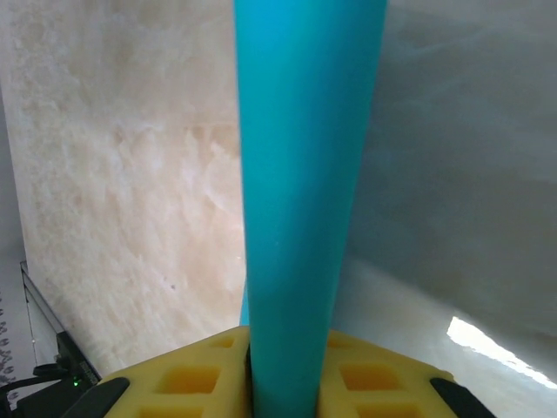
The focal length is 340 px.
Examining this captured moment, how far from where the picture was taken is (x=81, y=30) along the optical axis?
0.821 feet

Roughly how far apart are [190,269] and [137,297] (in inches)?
3.52

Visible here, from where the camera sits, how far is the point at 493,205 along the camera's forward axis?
90 millimetres

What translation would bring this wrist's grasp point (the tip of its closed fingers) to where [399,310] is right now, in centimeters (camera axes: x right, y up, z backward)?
(4.0, 0.3, -2.0)

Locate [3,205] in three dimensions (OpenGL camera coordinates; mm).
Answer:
(-433, 11, -533)

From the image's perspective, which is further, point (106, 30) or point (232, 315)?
point (106, 30)

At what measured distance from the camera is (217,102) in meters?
0.159

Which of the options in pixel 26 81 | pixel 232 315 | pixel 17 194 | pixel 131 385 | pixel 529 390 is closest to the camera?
pixel 131 385

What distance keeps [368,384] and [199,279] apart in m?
0.140

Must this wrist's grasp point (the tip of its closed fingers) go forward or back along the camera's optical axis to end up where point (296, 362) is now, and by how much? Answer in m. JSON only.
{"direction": "back", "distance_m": 0.035}

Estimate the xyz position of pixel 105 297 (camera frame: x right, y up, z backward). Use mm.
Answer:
(-159, -78, -313)

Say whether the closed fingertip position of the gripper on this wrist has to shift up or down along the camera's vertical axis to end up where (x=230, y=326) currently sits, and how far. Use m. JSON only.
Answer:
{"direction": "down", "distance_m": 0.026}

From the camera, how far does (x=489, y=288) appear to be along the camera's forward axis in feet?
0.309

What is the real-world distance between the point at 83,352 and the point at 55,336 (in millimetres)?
113

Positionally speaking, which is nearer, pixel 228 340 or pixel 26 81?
pixel 228 340

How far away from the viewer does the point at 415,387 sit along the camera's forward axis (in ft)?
0.198

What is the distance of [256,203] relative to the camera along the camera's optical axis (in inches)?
1.94

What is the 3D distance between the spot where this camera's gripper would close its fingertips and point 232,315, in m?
0.092

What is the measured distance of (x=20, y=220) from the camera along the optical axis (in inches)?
21.92

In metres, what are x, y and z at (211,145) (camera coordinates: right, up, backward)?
(-0.033, 0.033, -0.168)

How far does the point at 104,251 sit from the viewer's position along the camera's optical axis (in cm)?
29.3

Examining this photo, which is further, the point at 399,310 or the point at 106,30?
the point at 106,30

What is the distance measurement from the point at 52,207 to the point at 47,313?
8.20 inches

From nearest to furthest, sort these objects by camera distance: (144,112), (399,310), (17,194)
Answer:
(399,310) → (144,112) → (17,194)

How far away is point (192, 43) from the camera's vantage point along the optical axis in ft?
0.540

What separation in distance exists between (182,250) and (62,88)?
0.210 m

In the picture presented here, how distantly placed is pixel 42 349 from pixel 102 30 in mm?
570
